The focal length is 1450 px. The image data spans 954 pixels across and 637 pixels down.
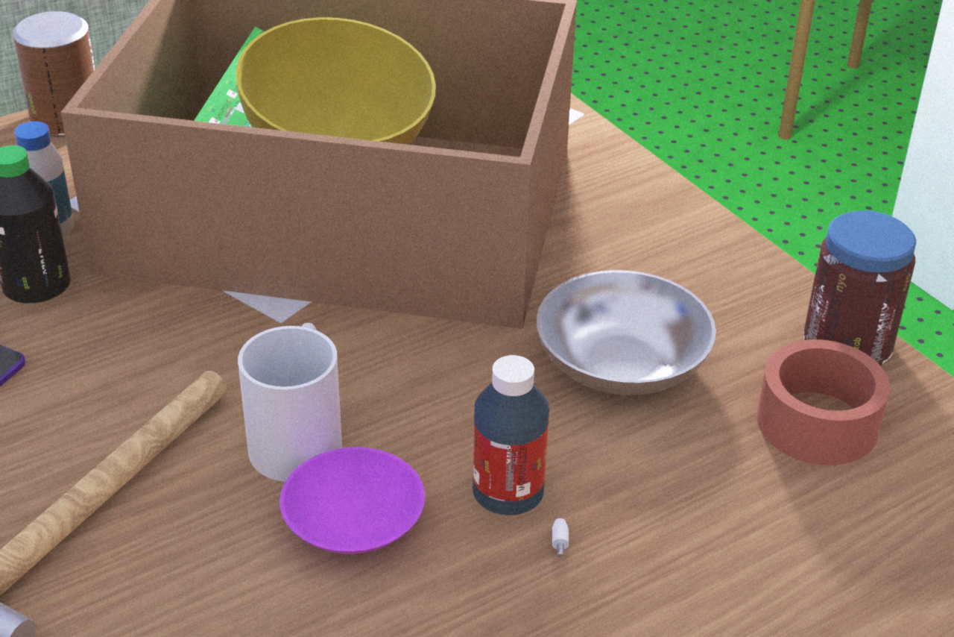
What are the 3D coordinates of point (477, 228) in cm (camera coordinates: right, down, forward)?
(0.0, -7.5, 122.0)

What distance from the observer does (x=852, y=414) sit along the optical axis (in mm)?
1126

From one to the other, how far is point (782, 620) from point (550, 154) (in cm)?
49.6

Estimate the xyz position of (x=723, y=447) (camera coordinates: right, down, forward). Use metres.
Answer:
(0.197, 0.104, 1.164)

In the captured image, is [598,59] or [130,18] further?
[598,59]

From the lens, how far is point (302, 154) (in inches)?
47.49

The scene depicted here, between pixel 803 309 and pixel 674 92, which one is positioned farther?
pixel 674 92

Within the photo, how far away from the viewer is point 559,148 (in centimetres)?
141.4

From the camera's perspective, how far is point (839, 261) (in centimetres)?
118.7

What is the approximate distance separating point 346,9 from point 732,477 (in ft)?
2.04

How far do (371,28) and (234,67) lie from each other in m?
0.14

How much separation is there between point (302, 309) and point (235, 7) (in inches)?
14.21

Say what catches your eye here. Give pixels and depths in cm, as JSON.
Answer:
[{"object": "bottle", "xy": [510, 439], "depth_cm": 105.3}]

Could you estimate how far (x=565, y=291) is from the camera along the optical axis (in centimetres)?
126.4

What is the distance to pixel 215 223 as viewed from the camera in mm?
1267

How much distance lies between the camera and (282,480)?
1.12 meters

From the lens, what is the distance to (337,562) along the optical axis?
106.2cm
